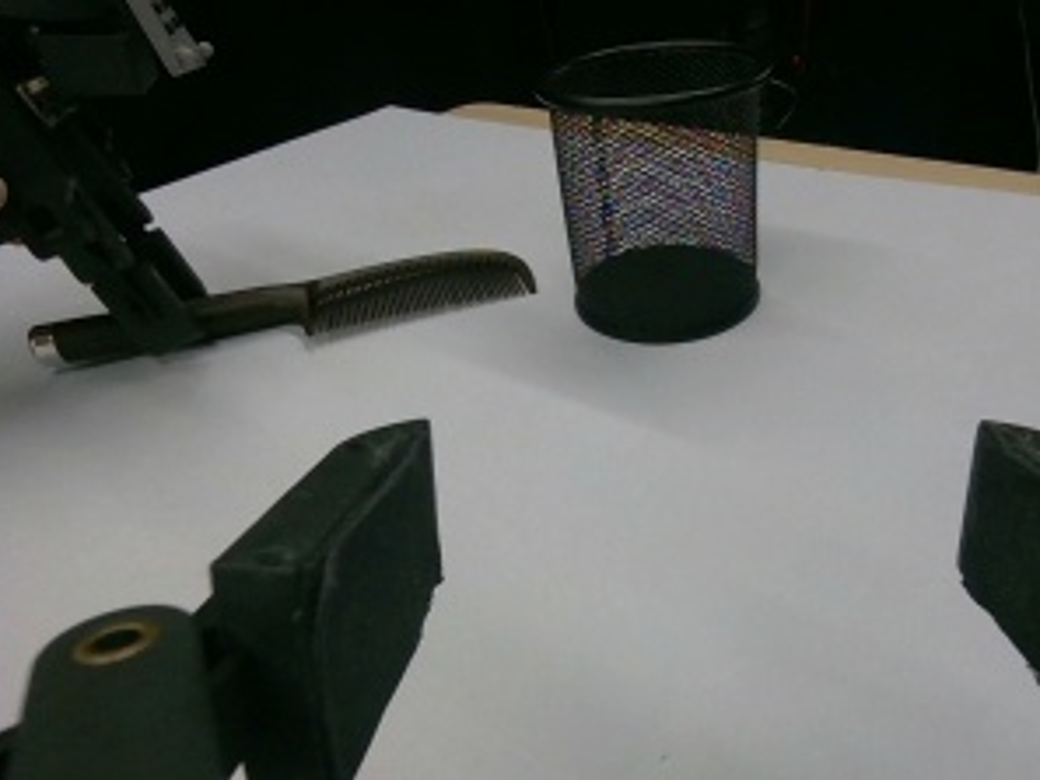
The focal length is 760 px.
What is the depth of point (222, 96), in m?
1.242
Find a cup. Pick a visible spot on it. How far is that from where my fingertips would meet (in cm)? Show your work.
Where the fingertips would meet: at (696, 462), depth ≈ 11.2 cm
Cup: at (656, 103), depth ≈ 25.5 cm
Ahead = object depth − fingertip depth = 25.5 − 11.2 = 14.3 cm
Right of the fingertips ≈ -0.2 cm
Down from the fingertips ≈ -11.3 cm
Distance = √(ahead² + right² + down²) = √(14.3² + (-0.2)² + (-11.3)²) = 18.2 cm
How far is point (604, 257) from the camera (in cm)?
30.0
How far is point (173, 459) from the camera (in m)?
0.280
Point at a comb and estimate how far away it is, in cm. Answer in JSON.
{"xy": [418, 288], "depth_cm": 36.2}
